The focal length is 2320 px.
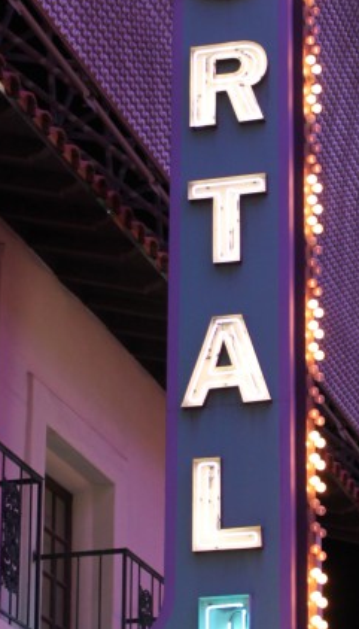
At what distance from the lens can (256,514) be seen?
486 inches

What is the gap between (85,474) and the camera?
54.0 feet

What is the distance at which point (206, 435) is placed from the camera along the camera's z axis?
494 inches

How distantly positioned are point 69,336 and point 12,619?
3.14 m

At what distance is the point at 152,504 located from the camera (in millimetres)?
17508

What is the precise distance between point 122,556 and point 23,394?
155 centimetres

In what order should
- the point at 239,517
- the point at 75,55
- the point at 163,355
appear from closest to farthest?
the point at 239,517
the point at 75,55
the point at 163,355

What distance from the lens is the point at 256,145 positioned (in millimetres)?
13061

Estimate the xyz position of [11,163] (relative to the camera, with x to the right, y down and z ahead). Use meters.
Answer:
(-1.05, -0.94, 14.44)

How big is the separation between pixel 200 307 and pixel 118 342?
4457mm

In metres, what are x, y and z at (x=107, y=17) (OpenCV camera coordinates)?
(-0.48, -2.00, 15.54)

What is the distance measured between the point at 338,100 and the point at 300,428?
23.9 feet

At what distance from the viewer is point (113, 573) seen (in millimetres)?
16308

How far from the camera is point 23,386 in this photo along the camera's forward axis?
15.1m

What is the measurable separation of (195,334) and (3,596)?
230 centimetres

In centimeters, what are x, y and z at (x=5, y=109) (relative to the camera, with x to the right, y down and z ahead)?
(-104, -122, 1380)

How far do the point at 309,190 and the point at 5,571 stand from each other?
2.80 metres

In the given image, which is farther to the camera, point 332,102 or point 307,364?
point 332,102

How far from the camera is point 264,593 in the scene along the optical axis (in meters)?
12.2

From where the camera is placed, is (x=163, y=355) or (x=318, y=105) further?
(x=163, y=355)

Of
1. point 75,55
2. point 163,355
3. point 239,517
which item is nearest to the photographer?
point 239,517

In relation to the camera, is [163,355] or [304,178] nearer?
[304,178]

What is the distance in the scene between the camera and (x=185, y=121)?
13.1 m
